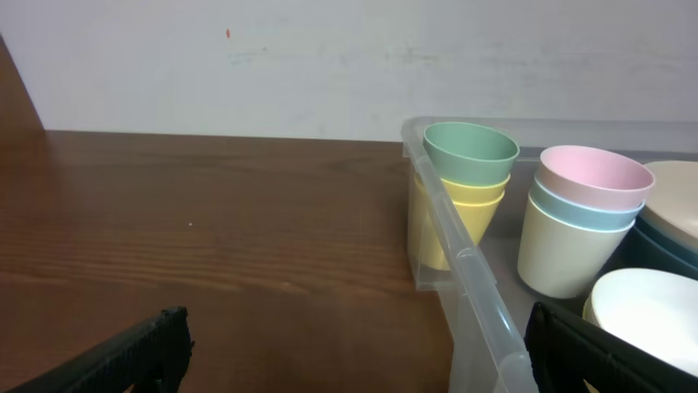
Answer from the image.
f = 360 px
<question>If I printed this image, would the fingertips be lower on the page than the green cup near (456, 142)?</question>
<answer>Yes.</answer>
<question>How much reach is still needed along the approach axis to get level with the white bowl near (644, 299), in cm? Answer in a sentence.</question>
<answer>To be level with the white bowl near (644, 299), the gripper must still advance 11.6 cm.</answer>
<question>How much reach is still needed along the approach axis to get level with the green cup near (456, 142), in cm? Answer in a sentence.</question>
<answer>To be level with the green cup near (456, 142), the gripper must still advance 23.3 cm.</answer>
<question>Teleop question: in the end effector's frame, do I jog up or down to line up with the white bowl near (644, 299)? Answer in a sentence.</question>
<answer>To aim directly at the white bowl near (644, 299), the end effector must shift, in its own frame, down.</answer>
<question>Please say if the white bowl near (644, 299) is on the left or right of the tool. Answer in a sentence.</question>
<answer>Aligning the TCP with the white bowl near (644, 299) requires a shift to the right.</answer>
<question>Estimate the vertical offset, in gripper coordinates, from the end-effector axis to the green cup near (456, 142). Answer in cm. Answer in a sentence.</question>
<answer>The up/down offset of the green cup near (456, 142) from the tool axis, in the gripper frame, is 2.3 cm down.</answer>
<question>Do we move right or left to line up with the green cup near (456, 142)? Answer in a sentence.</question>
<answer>In this image, the green cup near (456, 142) sits on the gripper's right.</answer>
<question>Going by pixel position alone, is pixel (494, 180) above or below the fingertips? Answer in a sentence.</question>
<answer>In the shot, pixel (494, 180) is above the fingertips.</answer>
